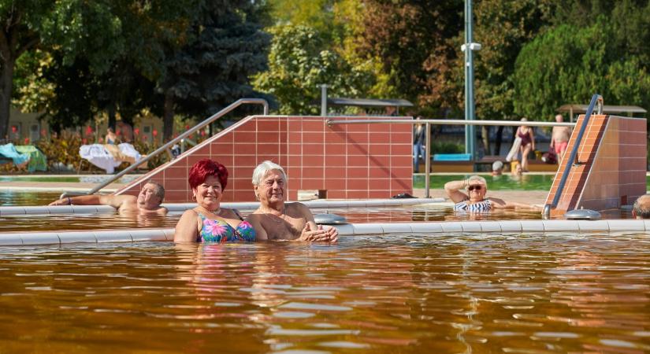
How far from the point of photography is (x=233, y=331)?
17.2 feet

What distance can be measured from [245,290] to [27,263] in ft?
7.47

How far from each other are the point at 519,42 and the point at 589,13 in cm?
352

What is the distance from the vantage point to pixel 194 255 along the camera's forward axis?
8.84 m

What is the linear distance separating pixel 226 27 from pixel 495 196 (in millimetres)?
30143

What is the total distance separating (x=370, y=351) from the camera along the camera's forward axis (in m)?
4.74

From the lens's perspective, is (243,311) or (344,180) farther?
(344,180)

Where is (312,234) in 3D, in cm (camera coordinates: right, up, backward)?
(-10, -47, -977)

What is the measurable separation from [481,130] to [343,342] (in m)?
57.3

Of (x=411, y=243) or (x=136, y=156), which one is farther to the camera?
(x=136, y=156)

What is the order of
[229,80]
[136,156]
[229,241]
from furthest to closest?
1. [229,80]
2. [136,156]
3. [229,241]

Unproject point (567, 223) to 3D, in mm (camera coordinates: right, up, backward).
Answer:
(2360, -456, -11477)

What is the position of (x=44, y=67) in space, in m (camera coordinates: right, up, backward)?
(-12.06, 4.72, -50.72)

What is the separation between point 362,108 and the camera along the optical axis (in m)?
61.1

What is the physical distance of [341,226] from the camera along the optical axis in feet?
36.1

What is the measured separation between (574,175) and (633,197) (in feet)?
9.55

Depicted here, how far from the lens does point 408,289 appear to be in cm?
679

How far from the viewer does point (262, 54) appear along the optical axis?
156ft

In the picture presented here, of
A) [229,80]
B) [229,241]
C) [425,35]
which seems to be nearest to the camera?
[229,241]

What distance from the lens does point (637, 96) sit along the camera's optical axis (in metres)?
50.3

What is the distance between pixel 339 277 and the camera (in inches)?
293

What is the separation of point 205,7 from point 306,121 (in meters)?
28.5

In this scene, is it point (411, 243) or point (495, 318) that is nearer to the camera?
point (495, 318)
